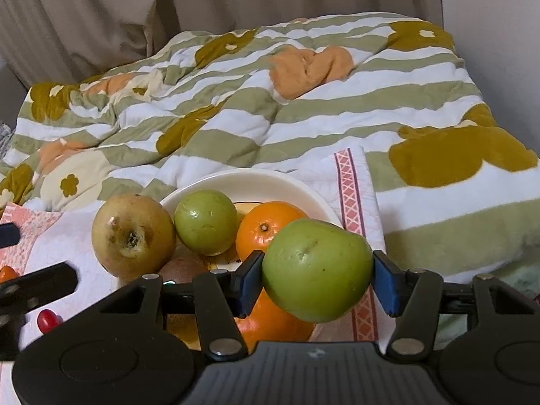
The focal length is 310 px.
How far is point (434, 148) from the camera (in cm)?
42.5
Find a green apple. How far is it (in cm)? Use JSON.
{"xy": [316, 266], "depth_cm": 11.1}
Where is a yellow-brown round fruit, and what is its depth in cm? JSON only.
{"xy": [134, 238], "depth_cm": 19.4}
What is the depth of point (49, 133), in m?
0.801
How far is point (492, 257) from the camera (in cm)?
34.9
